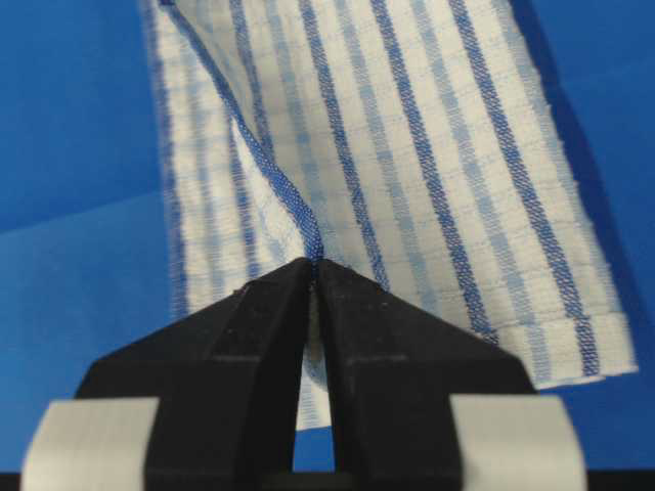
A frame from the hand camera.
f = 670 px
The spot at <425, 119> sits twenty-two centimetres from the camera.
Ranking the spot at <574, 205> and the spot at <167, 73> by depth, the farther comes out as the spot at <167, 73>.
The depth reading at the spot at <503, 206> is twenty-one centimetres.
